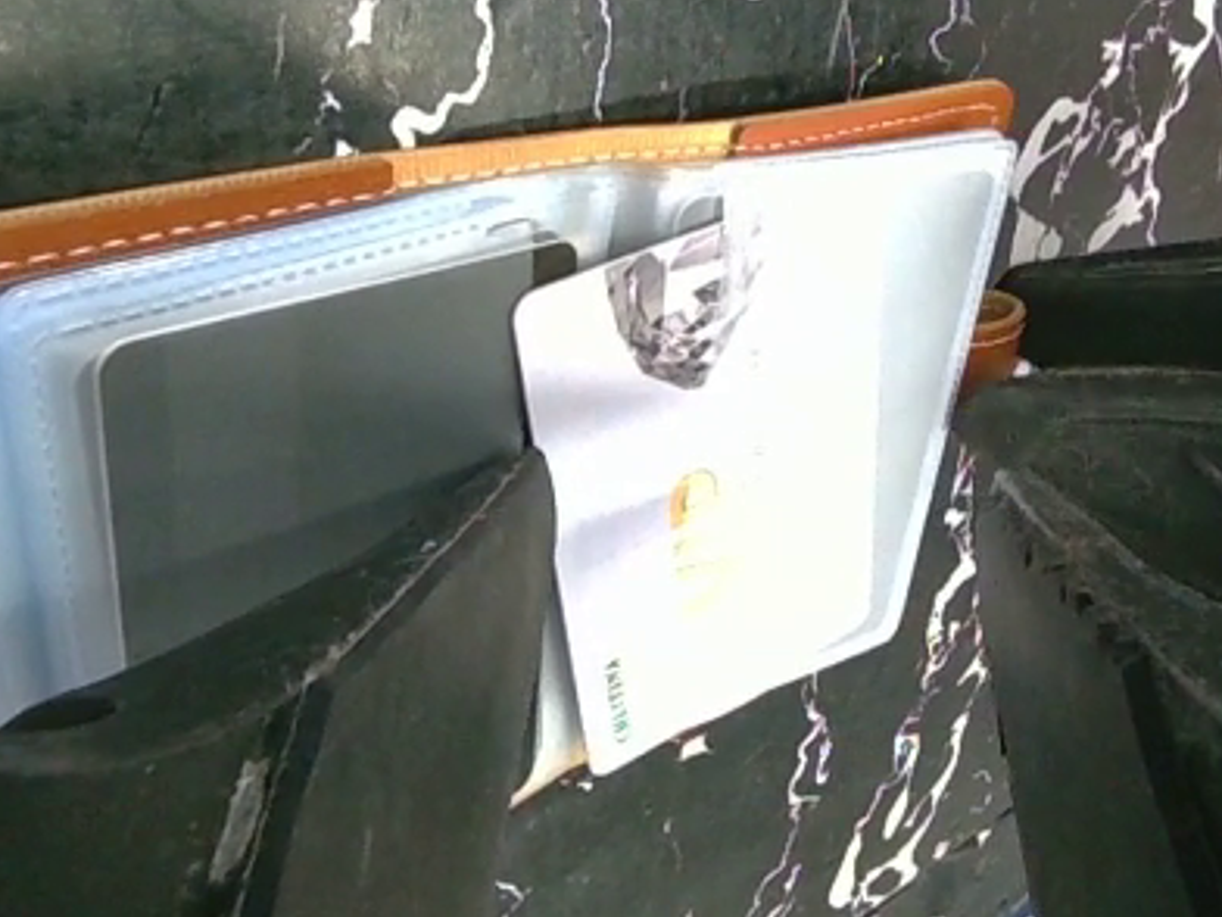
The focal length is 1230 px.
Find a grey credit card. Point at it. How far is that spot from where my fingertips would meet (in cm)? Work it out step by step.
Where the fingertips would meet: pixel (757, 495), depth ≈ 14.9 cm
Grey credit card: pixel (279, 438), depth ≈ 12.2 cm
Ahead = object depth - fingertip depth = 12.2 - 14.9 = -2.7 cm
Right of the fingertips ≈ -4.8 cm
Down from the fingertips ≈ -0.9 cm
Straight-line distance = sqrt(ahead^2 + right^2 + down^2) = sqrt((-2.7)^2 + (-4.8)^2 + (-0.9)^2) = 5.6 cm
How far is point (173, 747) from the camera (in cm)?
6.5
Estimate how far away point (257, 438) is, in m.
0.120
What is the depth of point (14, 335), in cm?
10.2
